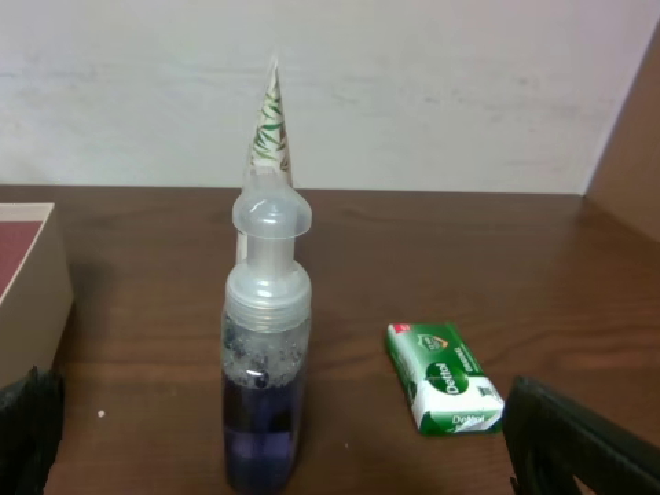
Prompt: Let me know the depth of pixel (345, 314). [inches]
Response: 15.7

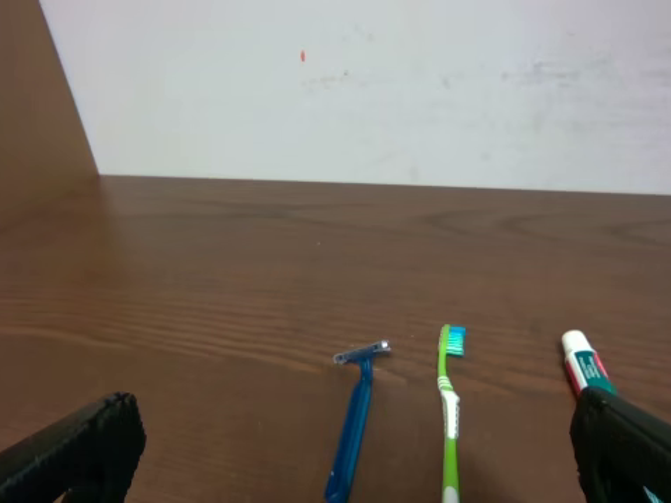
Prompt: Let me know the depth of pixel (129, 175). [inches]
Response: 28.2

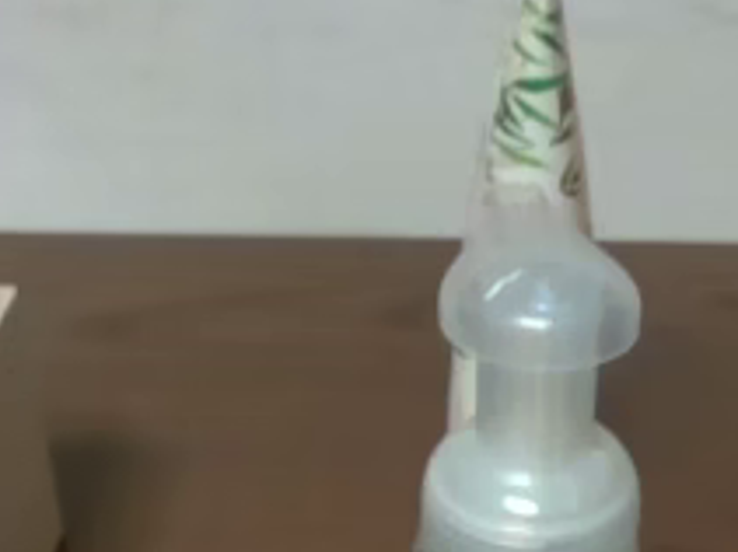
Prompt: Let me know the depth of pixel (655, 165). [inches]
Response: 23.5

